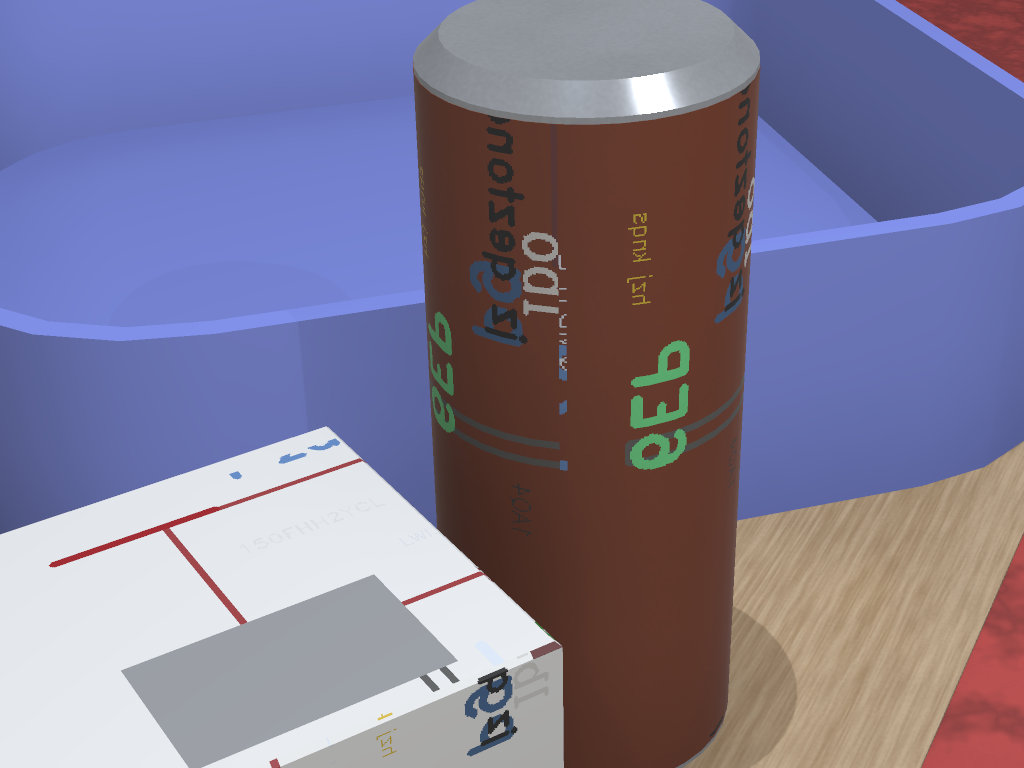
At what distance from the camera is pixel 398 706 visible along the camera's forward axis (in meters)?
0.224

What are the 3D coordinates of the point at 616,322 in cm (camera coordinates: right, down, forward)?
(1.6, -0.9, 26.3)

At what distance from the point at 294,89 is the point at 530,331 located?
35.3cm

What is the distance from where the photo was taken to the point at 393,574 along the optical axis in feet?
0.816

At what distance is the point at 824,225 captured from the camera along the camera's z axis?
512mm

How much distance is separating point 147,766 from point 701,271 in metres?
0.109

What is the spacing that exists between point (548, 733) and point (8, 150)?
38.1 centimetres

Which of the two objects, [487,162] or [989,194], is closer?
[487,162]

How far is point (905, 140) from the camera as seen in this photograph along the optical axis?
1.602 feet

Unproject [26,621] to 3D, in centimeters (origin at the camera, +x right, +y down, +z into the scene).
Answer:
(-6.7, 3.3, 24.1)

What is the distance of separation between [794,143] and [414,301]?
0.255m

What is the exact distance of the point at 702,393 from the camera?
0.907 feet

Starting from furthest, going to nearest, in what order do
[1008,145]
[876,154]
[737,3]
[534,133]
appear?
[737,3]
[876,154]
[1008,145]
[534,133]

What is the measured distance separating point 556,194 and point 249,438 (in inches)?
4.49

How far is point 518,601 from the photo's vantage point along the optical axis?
0.959 feet

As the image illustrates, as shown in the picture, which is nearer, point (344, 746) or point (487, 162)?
point (344, 746)

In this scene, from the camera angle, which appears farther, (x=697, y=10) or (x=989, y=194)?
(x=989, y=194)

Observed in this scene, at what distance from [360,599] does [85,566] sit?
0.135 feet

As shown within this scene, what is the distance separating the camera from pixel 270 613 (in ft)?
0.792

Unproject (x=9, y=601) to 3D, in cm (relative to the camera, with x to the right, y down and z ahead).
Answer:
(-7.0, 3.0, 24.5)

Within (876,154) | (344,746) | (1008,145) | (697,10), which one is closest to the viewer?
(344,746)

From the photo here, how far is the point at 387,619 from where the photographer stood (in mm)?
240

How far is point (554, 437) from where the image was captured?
27.3 centimetres
